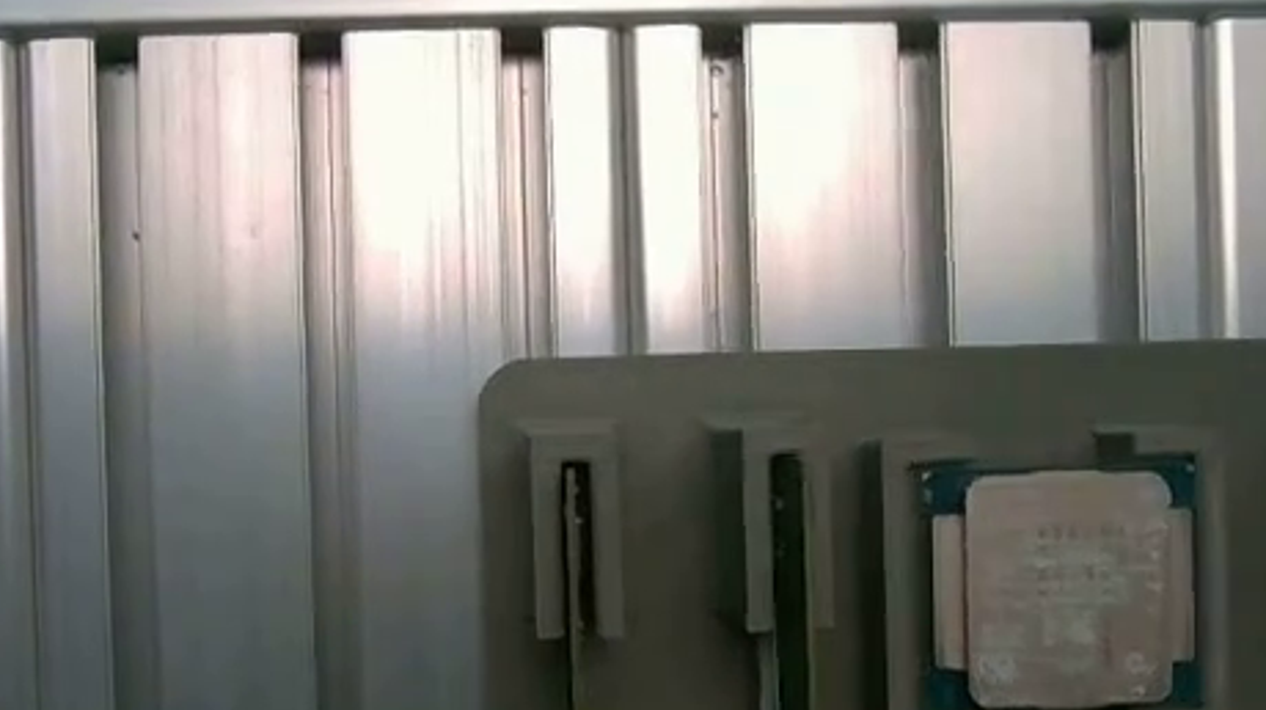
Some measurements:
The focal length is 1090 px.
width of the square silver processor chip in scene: 0.04 m.
